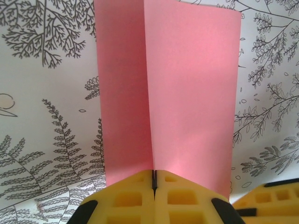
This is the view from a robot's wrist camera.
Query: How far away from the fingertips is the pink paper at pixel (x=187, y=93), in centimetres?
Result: 5.5
